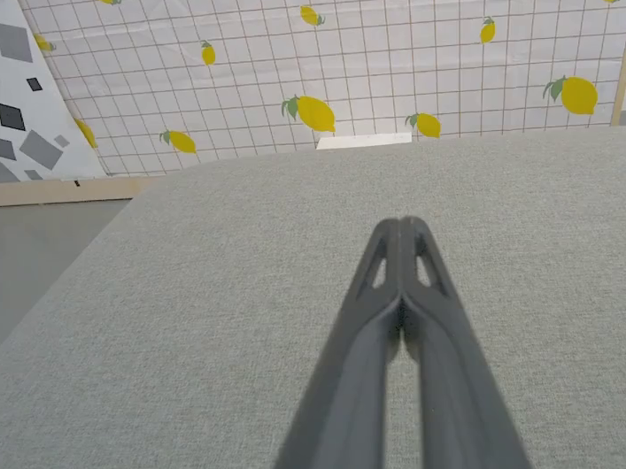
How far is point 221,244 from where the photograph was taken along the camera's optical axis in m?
0.378

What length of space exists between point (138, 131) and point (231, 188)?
723mm

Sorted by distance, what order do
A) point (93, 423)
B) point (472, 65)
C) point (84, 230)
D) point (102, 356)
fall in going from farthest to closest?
point (84, 230) > point (472, 65) > point (102, 356) > point (93, 423)

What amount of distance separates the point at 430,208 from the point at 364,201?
0.200 feet

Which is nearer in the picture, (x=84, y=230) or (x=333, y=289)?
(x=333, y=289)

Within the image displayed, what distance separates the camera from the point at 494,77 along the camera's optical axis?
2.764 ft

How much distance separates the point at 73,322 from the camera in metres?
0.354

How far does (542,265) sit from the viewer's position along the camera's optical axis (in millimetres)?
272

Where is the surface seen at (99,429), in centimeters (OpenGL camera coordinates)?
(-12.0, -11.1, -27.2)

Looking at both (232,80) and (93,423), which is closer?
(93,423)

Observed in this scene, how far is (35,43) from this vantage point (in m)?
0.970

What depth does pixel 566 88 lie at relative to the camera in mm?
827

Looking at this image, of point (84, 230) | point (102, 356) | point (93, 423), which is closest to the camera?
point (93, 423)

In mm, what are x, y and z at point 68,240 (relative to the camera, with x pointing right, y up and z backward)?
(-574, -10, -1121)

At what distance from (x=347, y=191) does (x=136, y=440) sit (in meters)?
0.242

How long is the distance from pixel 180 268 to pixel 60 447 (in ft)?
0.458

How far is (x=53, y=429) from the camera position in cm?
28.1

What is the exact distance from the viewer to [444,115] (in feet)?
3.000

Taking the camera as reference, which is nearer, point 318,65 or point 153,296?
point 153,296

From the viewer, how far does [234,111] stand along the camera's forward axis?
99.5 cm

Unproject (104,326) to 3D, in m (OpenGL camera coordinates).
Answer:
(-0.148, -0.065, -0.339)

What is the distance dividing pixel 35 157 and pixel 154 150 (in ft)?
1.035

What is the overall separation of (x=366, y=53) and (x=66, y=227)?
2.791 feet
